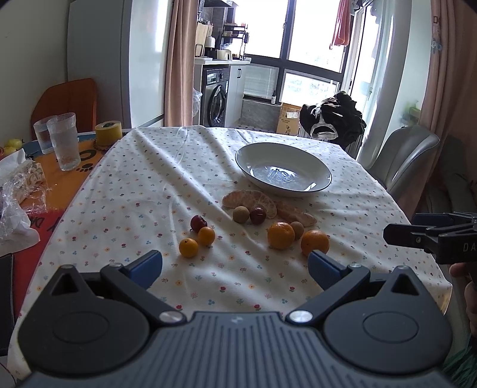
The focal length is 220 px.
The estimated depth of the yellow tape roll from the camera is 51.7 cm.
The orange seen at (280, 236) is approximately 3.9 cm in width.
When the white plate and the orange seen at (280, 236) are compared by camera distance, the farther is the white plate.
